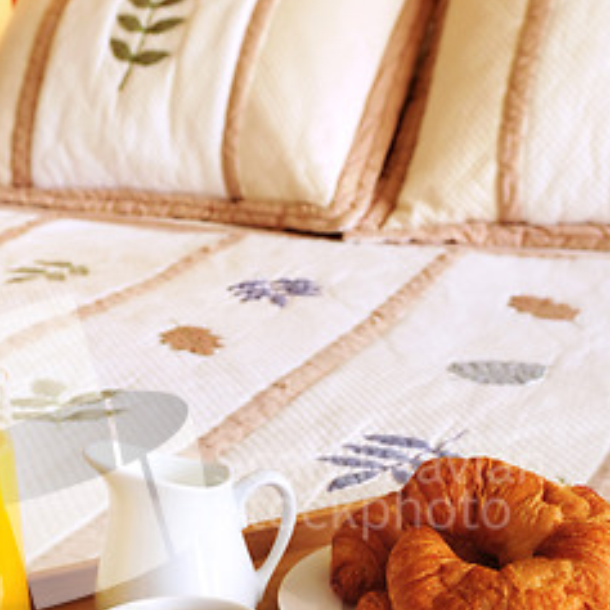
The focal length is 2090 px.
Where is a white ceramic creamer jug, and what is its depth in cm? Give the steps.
Location: (181, 528)
Endpoints: (109, 513), (284, 546)
Span in the image = sqrt((284 - 109)**2 + (546 - 513)**2) = 178 px
Actual span ~ 8.8 cm
Depth = focal length * actual span / span in the image = 2090 * 8.8 / 178 = 103.3 cm
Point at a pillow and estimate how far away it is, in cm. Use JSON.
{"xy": [202, 81], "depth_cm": 226.7}
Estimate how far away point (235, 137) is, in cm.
224.2
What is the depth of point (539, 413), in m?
1.526
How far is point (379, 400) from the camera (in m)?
1.565
